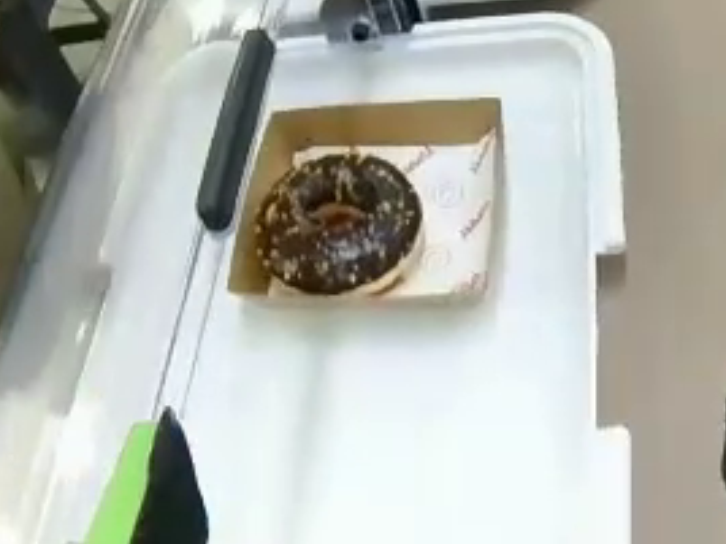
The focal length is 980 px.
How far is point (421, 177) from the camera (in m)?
0.57
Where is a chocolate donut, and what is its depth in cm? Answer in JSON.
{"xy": [337, 223], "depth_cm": 53.8}
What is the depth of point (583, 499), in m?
0.42
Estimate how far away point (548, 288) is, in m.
0.50
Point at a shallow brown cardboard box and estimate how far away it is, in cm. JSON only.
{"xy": [440, 123], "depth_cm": 58.0}
